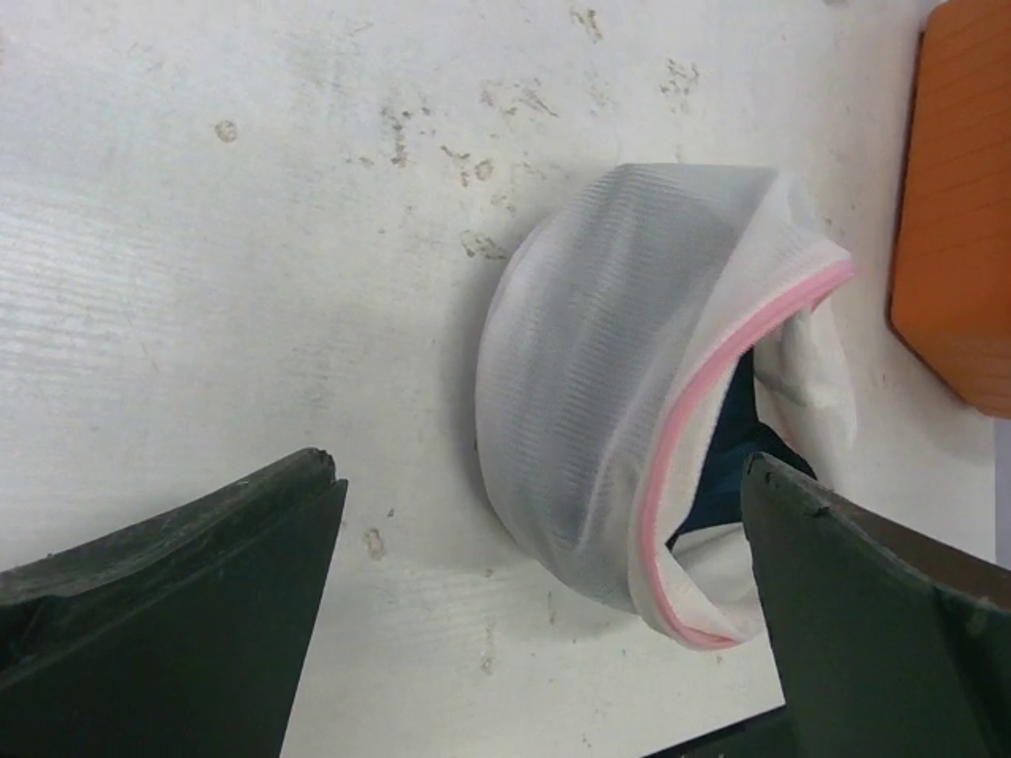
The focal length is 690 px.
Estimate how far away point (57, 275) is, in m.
0.18
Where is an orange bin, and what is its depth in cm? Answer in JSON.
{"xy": [975, 190], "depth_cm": 48.7}
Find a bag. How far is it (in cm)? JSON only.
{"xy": [678, 269], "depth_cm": 23.1}
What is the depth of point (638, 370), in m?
0.22
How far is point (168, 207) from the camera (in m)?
0.20
